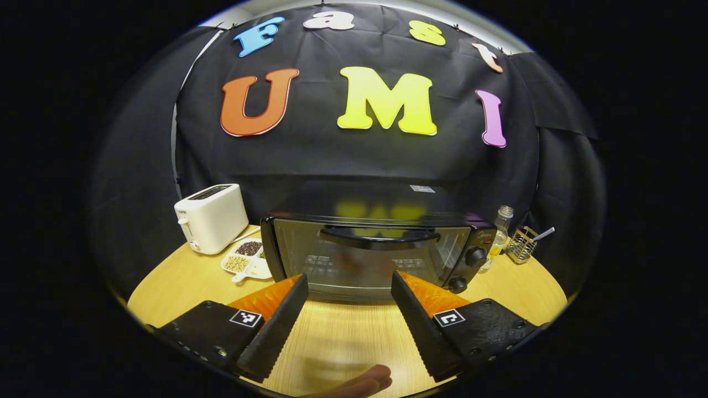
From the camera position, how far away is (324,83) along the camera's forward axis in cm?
45.0

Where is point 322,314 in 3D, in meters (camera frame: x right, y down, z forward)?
(-0.049, 0.219, 0.245)

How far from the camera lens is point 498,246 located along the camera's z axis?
273 mm

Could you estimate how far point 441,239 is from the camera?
19.7 centimetres

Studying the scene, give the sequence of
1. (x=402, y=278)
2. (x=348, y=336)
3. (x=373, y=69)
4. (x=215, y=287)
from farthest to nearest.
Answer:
1. (x=373, y=69)
2. (x=215, y=287)
3. (x=348, y=336)
4. (x=402, y=278)

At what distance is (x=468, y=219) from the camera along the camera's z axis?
0.21m

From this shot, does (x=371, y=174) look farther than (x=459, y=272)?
Yes

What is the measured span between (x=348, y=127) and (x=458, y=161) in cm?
40.6

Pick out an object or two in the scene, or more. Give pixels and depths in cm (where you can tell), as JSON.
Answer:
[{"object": "wooden table", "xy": [342, 337]}, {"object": "oven", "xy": [371, 249], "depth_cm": 17.7}]

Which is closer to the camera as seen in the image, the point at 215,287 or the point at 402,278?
the point at 402,278

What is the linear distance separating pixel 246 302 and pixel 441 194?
1.203 ft

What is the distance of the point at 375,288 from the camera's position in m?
0.25

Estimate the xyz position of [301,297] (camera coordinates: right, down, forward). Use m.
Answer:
(-0.040, 0.087, 0.120)

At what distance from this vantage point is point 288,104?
0.47 m

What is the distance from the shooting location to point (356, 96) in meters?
0.47

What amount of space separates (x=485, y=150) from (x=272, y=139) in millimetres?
780

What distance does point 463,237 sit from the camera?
0.20 metres

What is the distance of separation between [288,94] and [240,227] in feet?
1.67
